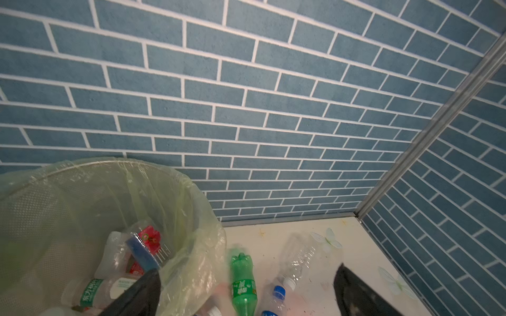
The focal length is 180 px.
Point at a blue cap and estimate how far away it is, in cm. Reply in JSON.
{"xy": [278, 293], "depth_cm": 46.0}
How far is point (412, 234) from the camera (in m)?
0.644
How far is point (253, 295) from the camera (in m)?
0.423
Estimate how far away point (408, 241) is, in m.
0.658
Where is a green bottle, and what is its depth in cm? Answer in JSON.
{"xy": [241, 263], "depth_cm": 47.5}
